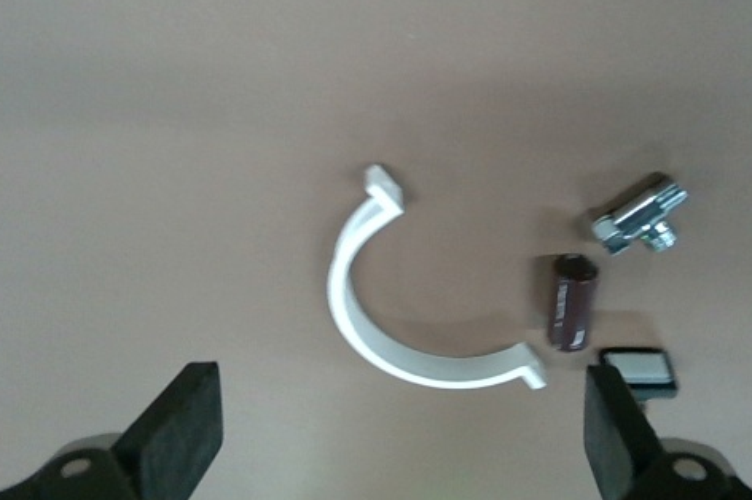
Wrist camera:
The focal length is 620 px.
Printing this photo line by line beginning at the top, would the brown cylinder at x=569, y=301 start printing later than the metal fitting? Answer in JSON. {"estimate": "yes"}
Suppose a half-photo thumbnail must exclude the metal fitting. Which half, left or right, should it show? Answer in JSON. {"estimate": "left"}
